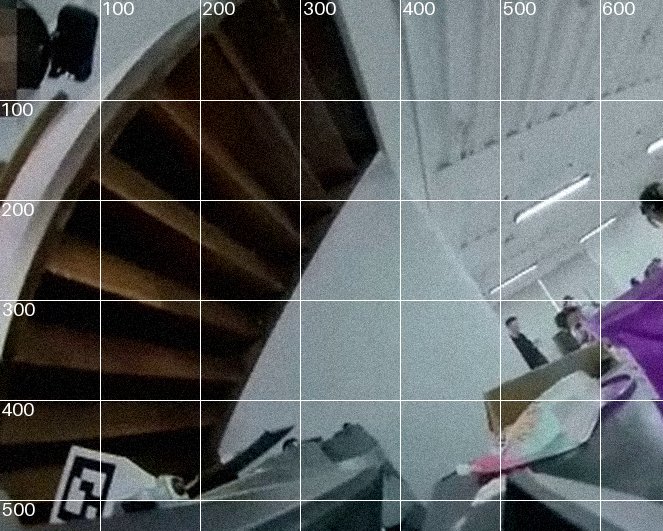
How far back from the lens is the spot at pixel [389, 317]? 1.68 metres
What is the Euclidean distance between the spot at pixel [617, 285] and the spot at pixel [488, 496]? 4.91 metres
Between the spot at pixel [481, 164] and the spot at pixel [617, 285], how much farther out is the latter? 0.80 metres
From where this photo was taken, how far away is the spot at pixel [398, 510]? 0.98 metres
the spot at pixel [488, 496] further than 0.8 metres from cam Nope
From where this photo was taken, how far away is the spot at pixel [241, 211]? 1.50 metres
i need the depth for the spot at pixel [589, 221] 3.72 metres
